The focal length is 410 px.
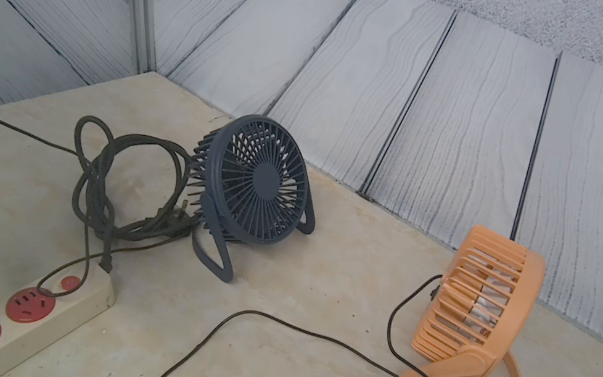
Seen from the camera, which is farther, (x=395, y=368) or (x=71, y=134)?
(x=71, y=134)

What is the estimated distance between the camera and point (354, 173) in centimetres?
63.6

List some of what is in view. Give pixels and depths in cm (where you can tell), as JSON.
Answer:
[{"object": "dark blue desk fan", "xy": [254, 181], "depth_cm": 43.1}, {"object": "coiled thick black cord", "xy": [111, 181]}, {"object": "orange desk fan", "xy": [476, 297], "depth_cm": 32.9}]

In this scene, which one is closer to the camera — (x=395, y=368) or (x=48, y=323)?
(x=48, y=323)

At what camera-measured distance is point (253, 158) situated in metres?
0.432

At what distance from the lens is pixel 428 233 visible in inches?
22.55

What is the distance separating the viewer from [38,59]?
66.5 cm

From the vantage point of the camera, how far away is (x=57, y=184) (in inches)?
20.04

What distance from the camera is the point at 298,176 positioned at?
1.542 ft

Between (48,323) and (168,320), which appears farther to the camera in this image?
(168,320)

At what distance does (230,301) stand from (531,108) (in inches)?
15.23

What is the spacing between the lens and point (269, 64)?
26.21 inches

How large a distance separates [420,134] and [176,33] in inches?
17.81

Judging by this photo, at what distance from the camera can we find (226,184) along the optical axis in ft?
1.349

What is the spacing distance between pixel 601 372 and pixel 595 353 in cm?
2.7

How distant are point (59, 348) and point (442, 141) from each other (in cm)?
47.8

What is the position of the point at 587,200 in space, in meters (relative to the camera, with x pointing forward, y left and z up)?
(0.472, -0.324, -0.015)

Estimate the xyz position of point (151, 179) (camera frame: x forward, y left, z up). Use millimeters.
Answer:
(550, 196, 6)
